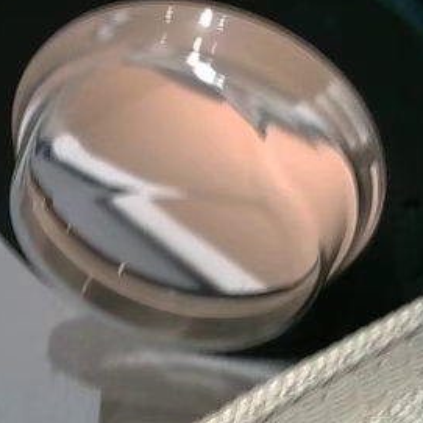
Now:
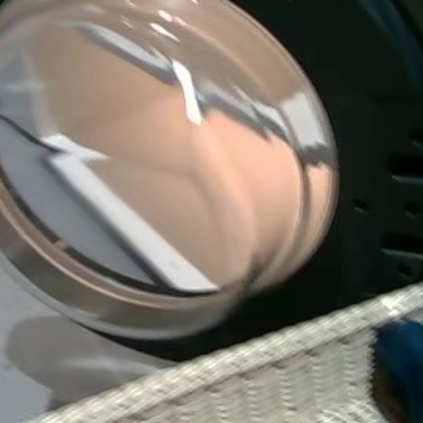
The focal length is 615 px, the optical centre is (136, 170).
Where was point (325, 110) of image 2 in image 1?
[374, 120]
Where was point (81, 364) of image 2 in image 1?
[125, 362]
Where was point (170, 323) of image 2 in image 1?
[237, 334]
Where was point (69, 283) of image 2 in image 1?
[132, 303]
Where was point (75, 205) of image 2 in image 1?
[133, 230]
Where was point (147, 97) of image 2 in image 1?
[203, 127]
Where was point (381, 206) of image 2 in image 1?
out of view
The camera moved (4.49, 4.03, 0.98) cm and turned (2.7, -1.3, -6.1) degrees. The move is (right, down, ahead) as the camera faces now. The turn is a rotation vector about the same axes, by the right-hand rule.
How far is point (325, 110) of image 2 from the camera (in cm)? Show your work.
Same point in image 1: (374, 120)
Lens distortion: small
Without the rotation = (374, 120) rotated by (-2.7, 1.3, 6.1) degrees = (392, 175)
Shift in x = 392 − 325 = 67 px
Pixels from centre = 392 − 136 = 256 px
Depth = (focal length × move right − pixels from centre × move ahead) ÷ shift = (615 × 4.49 − 256 × 0.98) ÷ 67 = (2761.35 − 250.88) ÷ 67 = 2510.47 ÷ 67 = 37.5 cm
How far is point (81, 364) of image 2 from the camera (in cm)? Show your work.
Same point in image 1: (125, 362)
Lens distortion: small
Without the rotation = (125, 362) rotated by (-2.7, 1.3, 6.1) degrees = (117, 393)
Shift in x = 117 − 81 = 36 px
Pixels from centre = 117 − 136 = -19 px
Depth = (focal length × move right − pixels from centre × move ahead) ÷ shift = (615 × 4.49 − (-19) × 0.98) ÷ 36 = (2761.35 − (-18.62)) ÷ 36 = 2779.97 ÷ 36 = 77.2 cm
